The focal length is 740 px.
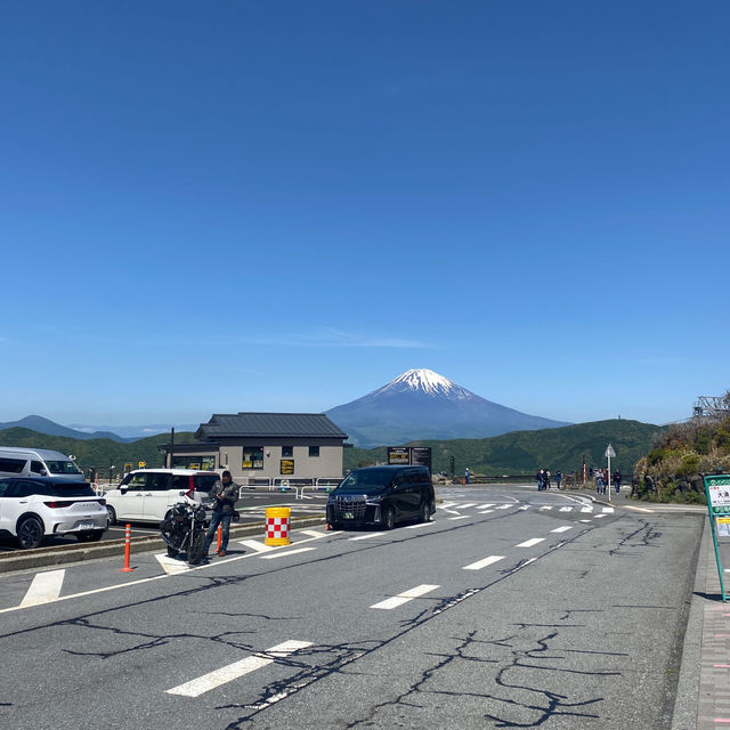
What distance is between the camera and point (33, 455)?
29594 mm

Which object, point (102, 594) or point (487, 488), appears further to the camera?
point (487, 488)

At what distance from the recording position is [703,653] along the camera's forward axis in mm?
7824

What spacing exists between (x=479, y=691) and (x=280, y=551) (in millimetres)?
11099

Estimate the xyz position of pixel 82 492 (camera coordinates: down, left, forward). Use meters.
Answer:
(3.02, 6.71, 17.55)

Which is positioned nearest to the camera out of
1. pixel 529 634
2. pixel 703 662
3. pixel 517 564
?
pixel 703 662

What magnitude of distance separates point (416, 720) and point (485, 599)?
5605mm

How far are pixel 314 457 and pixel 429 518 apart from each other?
35629mm

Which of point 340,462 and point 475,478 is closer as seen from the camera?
point 340,462

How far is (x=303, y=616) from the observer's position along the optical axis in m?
9.85

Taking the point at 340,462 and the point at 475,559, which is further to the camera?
the point at 340,462

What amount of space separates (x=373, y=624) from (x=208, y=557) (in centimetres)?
716

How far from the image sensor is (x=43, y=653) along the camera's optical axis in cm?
788

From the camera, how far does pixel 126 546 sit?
45.6ft

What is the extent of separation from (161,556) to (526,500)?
3110cm

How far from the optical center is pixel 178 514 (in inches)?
602

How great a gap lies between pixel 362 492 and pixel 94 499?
8062 millimetres

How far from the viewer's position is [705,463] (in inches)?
1414

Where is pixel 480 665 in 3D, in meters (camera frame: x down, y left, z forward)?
(3.08, -1.19, 7.56)

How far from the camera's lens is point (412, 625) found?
30.7 feet

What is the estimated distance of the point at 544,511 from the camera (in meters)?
33.2

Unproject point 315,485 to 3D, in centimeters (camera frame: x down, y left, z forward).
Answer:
(923, 380, 5662)

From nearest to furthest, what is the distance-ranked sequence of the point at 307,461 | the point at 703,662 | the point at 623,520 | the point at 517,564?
the point at 703,662
the point at 517,564
the point at 623,520
the point at 307,461
